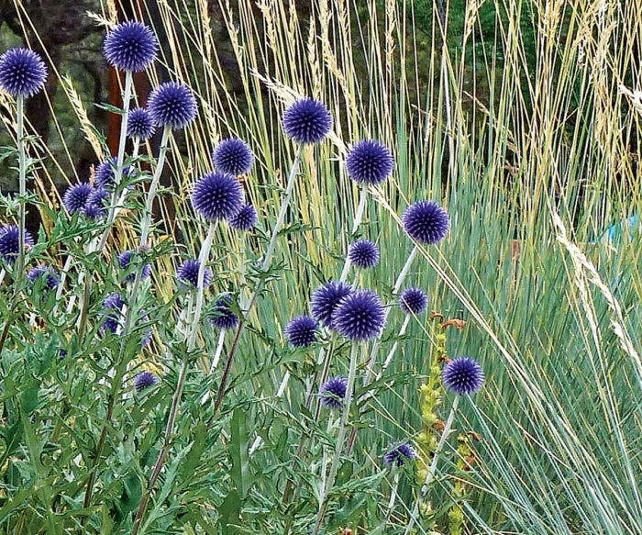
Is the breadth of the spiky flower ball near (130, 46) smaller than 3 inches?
yes
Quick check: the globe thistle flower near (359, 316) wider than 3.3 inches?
no
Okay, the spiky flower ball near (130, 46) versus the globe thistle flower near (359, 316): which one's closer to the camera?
globe thistle flower
